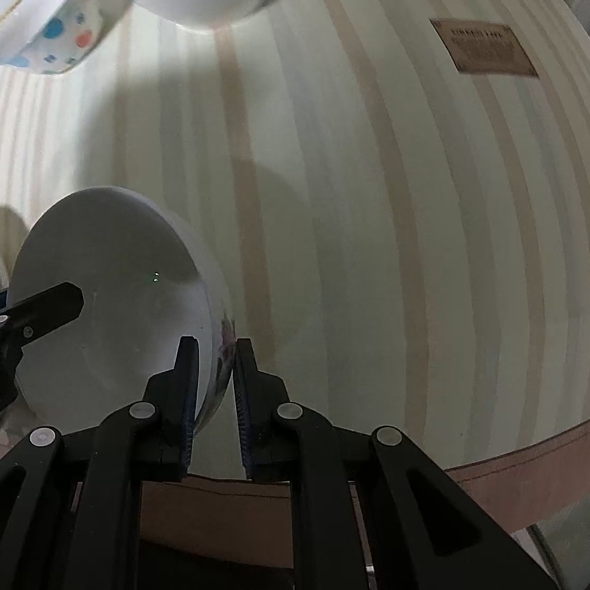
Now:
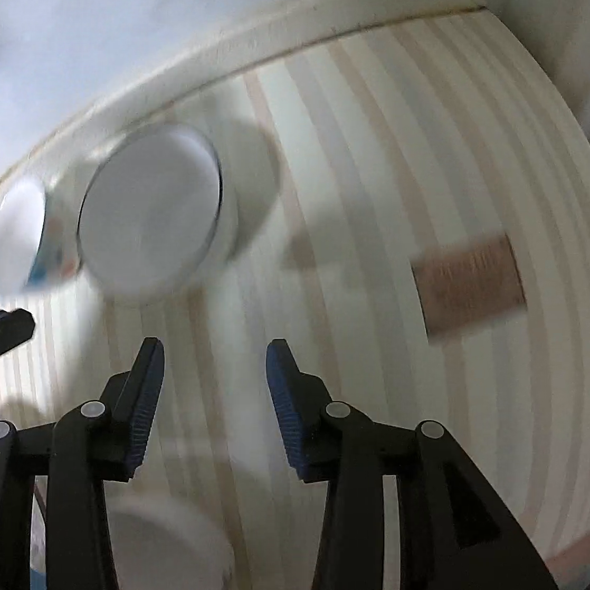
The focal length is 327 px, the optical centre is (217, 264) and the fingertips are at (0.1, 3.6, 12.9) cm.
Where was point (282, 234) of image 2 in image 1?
out of view
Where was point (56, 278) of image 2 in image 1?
[71, 46]
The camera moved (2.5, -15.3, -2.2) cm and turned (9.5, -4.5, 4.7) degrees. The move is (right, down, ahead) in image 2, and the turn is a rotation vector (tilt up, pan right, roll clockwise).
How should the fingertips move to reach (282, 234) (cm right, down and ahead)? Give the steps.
Match in image 1: out of view, so can't triangulate
Depth ≈ 21.5 cm
Right of the camera ≈ 4.4 cm
Down from the camera ≈ -2.1 cm
From the fingertips = (right, down, depth) − fingertips = (4.4, -2.1, 21.5) − (0.1, 3.6, 12.9) = (4.3, -5.7, 8.6) cm
Between the fingers? no
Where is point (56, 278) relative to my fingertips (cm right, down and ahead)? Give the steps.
Match in image 1: (71, 46)
Lens distortion: too large to triangulate
Depth ≈ 26.5 cm
Right of the camera ≈ -14.3 cm
Down from the camera ≈ 1.2 cm
From the fingertips = (right, down, depth) − fingertips = (-14.3, 1.2, 26.5) − (0.1, 3.6, 12.9) = (-14.4, -2.4, 13.6) cm
Between the fingers? no
